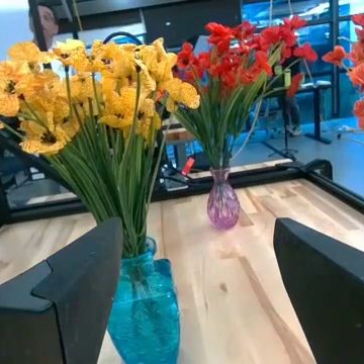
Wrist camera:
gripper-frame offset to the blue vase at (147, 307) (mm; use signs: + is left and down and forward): 34, 151, 133
